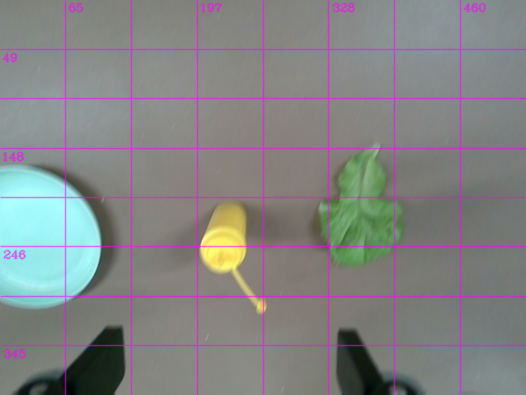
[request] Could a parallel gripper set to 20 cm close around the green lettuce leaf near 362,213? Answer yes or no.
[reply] Yes
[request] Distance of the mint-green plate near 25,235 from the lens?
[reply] 50.3 cm
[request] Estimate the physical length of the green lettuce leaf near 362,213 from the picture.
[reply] 14.2 cm
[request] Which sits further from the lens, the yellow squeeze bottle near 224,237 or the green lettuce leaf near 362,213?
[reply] The green lettuce leaf
